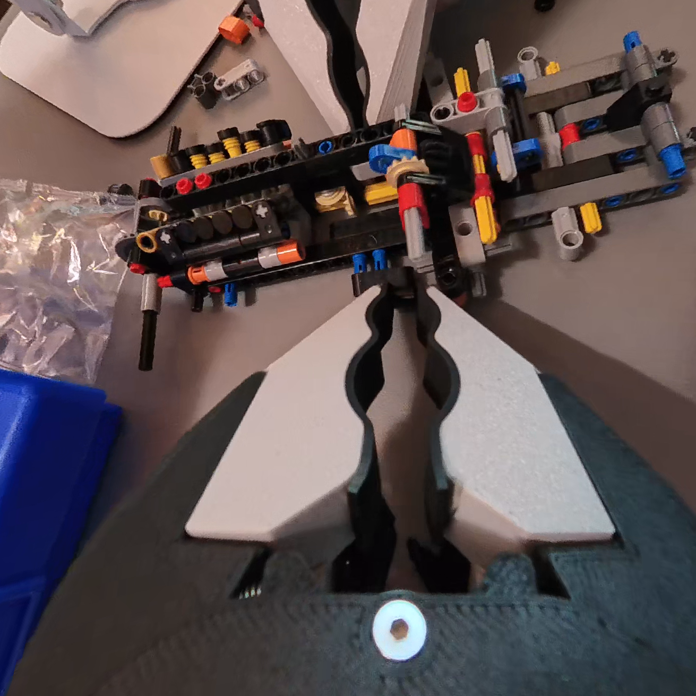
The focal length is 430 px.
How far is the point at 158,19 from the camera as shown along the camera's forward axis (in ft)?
0.809

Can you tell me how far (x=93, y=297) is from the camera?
0.216 meters

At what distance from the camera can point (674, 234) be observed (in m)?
0.125

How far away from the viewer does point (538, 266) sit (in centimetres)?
14.0

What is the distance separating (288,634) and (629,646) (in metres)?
0.038

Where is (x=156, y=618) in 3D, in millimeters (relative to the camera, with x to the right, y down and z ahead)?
(-23, 34, 59)

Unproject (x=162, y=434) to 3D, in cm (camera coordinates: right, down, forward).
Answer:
(-7.3, 3.5, 18.8)

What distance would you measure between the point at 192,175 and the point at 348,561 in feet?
0.485

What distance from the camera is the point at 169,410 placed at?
18.9cm

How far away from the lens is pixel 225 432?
84mm

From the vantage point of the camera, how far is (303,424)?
0.084 meters

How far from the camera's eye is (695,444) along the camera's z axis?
11.2 cm

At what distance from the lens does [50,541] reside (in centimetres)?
15.9

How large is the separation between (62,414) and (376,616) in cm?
14.1

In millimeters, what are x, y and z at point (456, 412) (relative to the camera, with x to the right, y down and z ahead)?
(22, 12, 82)
